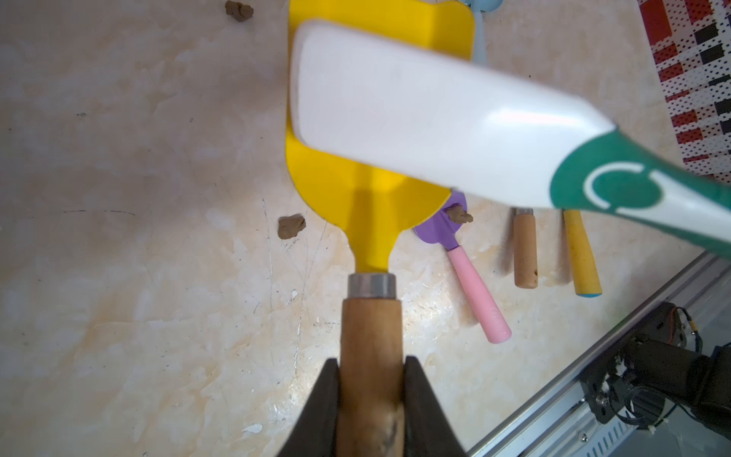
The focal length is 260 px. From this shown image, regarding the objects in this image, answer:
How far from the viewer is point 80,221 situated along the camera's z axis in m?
0.207

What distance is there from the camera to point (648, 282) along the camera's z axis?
15.12 inches

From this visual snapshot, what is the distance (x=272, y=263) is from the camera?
0.245 m

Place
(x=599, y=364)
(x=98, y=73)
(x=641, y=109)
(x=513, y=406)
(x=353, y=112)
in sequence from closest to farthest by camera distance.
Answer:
(x=353, y=112)
(x=98, y=73)
(x=513, y=406)
(x=599, y=364)
(x=641, y=109)

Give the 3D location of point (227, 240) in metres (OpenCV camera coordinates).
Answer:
(-0.130, 0.012, 0.235)

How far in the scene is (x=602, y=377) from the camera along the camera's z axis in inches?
13.48

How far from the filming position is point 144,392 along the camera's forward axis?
21.6 centimetres

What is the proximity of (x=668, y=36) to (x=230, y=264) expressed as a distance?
73.6 cm

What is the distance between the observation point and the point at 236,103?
23.9cm

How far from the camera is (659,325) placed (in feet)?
1.233

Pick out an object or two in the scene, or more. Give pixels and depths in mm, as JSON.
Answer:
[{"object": "white-headed brush", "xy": [435, 115], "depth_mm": 71}, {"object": "yellow hand trowel", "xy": [355, 186], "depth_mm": 107}]

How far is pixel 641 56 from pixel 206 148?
61.1cm

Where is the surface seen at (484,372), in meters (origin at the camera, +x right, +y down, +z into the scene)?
(0.136, 0.163, 0.306)

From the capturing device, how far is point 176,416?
222 millimetres

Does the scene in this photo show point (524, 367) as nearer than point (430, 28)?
No

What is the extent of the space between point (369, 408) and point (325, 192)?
0.230ft

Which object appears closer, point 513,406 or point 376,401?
point 376,401

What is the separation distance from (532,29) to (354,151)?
39.9cm
